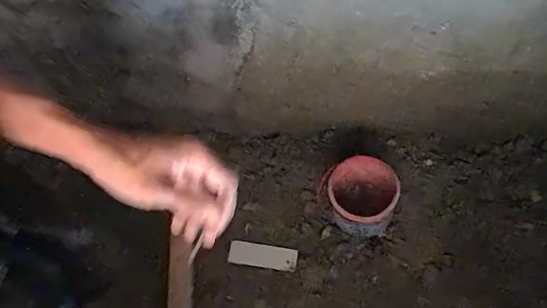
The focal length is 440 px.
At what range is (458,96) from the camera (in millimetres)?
1194

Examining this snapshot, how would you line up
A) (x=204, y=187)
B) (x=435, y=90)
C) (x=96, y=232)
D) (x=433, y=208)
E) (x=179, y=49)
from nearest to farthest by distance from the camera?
(x=204, y=187) < (x=96, y=232) < (x=179, y=49) < (x=435, y=90) < (x=433, y=208)

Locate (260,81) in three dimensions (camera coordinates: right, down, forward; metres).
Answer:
(-0.035, -0.194, 1.186)

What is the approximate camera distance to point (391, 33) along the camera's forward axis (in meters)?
1.075

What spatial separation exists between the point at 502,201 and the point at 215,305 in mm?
882

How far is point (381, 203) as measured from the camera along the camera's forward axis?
119.2 centimetres

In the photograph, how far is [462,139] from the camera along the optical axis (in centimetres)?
127.3

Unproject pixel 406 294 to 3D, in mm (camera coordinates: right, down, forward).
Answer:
(372, 393, 1218)

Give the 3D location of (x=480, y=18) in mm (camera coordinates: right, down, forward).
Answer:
(481, -314, 1013)

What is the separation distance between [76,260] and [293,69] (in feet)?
2.620

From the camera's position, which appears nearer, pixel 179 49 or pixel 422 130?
pixel 179 49

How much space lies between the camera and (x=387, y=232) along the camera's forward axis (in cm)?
123.5

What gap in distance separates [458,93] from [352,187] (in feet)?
1.266

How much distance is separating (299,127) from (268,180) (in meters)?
0.189

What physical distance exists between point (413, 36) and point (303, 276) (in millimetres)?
713

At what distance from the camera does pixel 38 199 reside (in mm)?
452

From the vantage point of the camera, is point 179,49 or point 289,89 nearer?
point 179,49

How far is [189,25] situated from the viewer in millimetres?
1026

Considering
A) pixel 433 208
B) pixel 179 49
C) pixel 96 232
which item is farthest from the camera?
pixel 433 208

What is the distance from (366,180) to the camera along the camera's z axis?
3.973ft

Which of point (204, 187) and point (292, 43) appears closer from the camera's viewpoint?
point (204, 187)

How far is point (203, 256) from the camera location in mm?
1275

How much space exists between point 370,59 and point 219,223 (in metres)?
0.852
